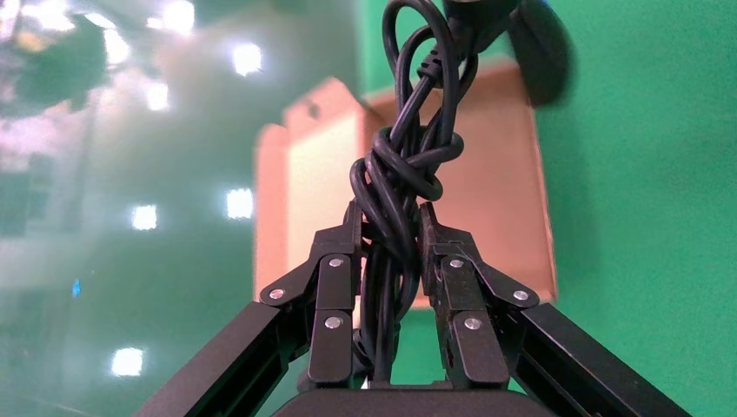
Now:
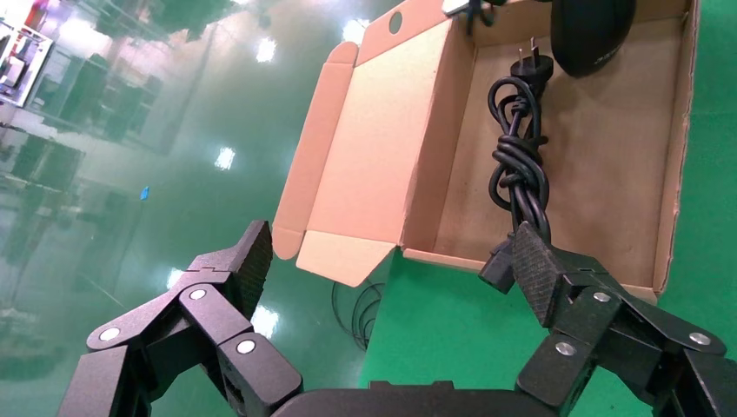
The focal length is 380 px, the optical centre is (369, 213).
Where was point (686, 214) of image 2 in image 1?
[553, 237]
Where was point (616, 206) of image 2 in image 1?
[510, 241]
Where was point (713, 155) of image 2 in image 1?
[558, 193]
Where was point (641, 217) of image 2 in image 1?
[527, 246]
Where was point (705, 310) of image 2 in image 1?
[580, 302]
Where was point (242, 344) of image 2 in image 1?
on the gripper
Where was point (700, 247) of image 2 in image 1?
[567, 259]
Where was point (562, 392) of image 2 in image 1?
on the gripper
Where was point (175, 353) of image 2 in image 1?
on the gripper
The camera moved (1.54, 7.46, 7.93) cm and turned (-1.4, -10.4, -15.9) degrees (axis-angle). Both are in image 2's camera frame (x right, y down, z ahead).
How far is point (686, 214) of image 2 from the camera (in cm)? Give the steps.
In image 1: (553, 237)
Lens distortion: small
Corrected for the turn = (553, 237) rotated by (1.4, 10.4, 15.9) degrees = (631, 295)
Disparity in y = 295 − 214 = 81 px
Pixels from centre = 295 − 213 = 82 px
Depth = (focal length × move down − pixels from centre × move ahead) / disparity = (380 × 7.46 − 82 × 7.93) / 81 = (2834.8 − 650.26) / 81 = 2184.54 / 81 = 27.0 cm
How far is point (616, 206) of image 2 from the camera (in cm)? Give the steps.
In image 1: (510, 241)
Lens distortion: small
Corrected for the turn = (510, 241) rotated by (1.4, 10.4, 15.9) degrees = (580, 285)
Disparity in y = 285 − 206 = 79 px
Pixels from centre = 285 − 213 = 72 px
Depth = (focal length × move down − pixels from centre × move ahead) / disparity = (380 × 7.46 − 72 × 7.93) / 79 = (2834.8 − 570.96) / 79 = 2263.84 / 79 = 28.7 cm
